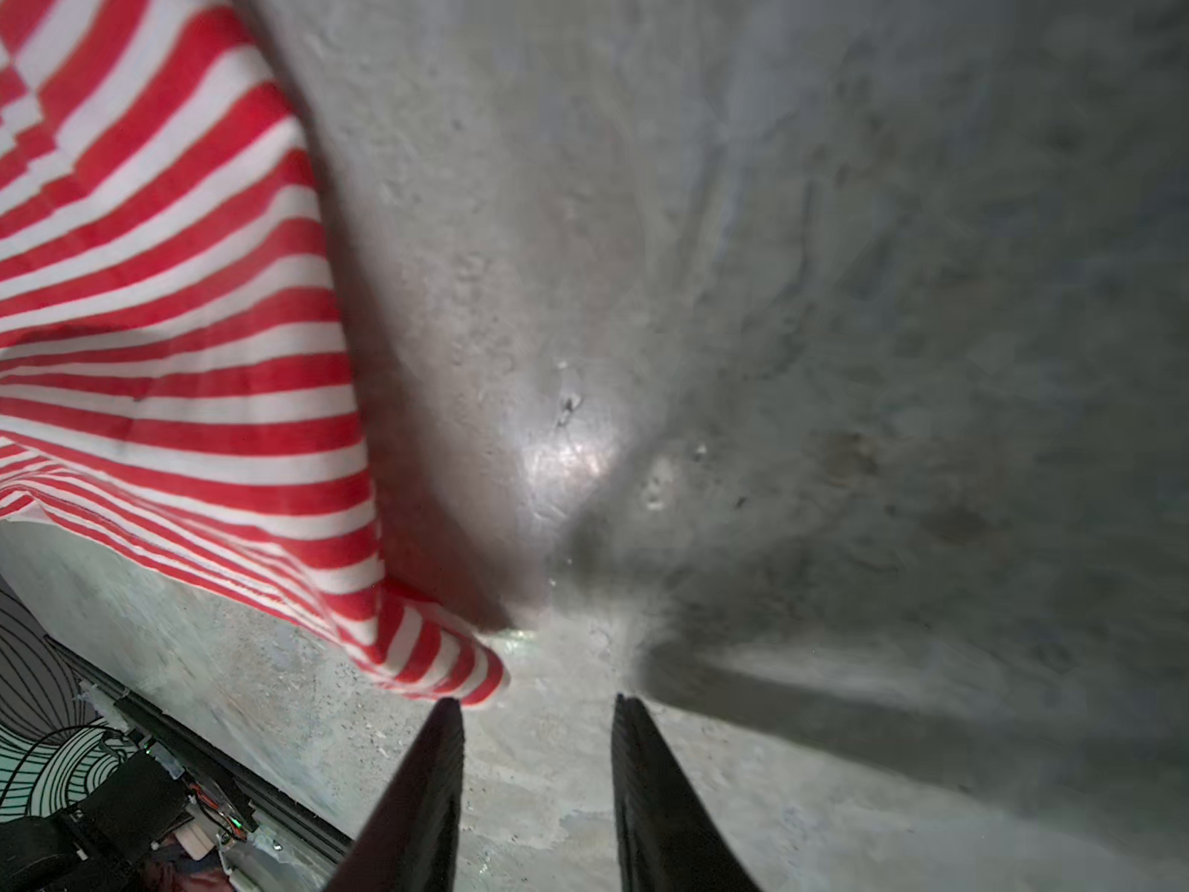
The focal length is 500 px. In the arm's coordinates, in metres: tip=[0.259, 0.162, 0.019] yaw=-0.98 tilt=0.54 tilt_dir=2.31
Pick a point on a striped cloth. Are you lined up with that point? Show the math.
Striped cloth: at (66, 276)
Going straight down, the gripper lands at: (567, 656)
Error right in the image ≈ -0.119 m
Error up in the image ≈ 0.063 m
Image right, in the arm's axes = (cos(yaw), sin(yaw)) = (cos(-0.98), sin(-0.98)) = (0.557, -0.830)
Image up, in the arm's axes = (-sin(yaw), cos(yaw)) = (0.830, 0.557)
Move = error right * image right + error up * image up = -0.119 * (0.557, -0.830) + 0.063 * (0.830, 0.557) = (-0.014, 0.134) m
Target = tip + move = (0.259, 0.162) + (-0.014, 0.134) = (0.245, 0.296) m
Length of the move = sqrt((-0.014)^2 + 0.134^2) = 0.135 m
Lined up (within 0.02 m)? 0.135 >= 0.02, so no
